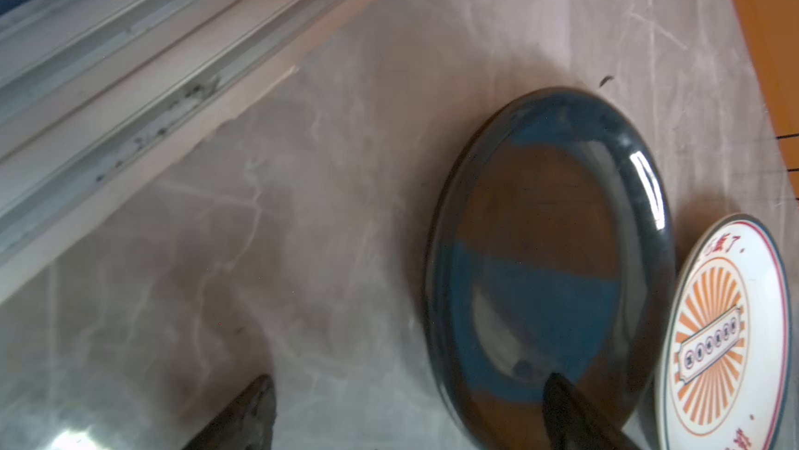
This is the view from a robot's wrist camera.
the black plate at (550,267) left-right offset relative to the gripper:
right by 65 millimetres
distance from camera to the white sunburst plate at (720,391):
220 millimetres
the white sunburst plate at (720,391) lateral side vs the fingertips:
right
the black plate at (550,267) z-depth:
146 millimetres
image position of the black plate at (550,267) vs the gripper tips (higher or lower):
higher
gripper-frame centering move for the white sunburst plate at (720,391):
right by 218 millimetres, down by 115 millimetres
